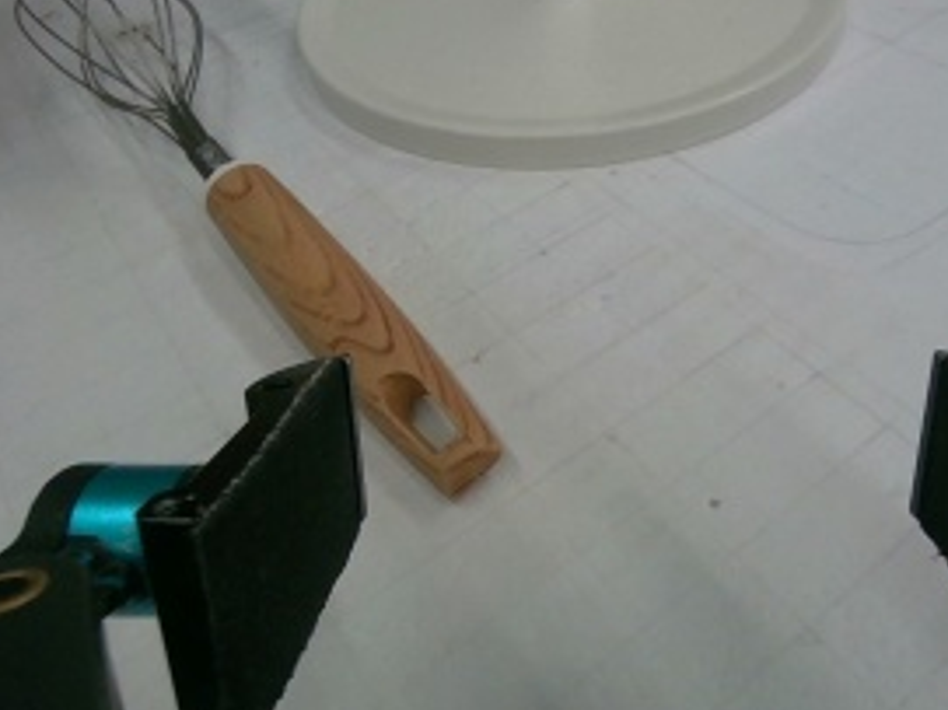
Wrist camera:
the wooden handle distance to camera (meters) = 0.177
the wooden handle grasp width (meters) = 0.020
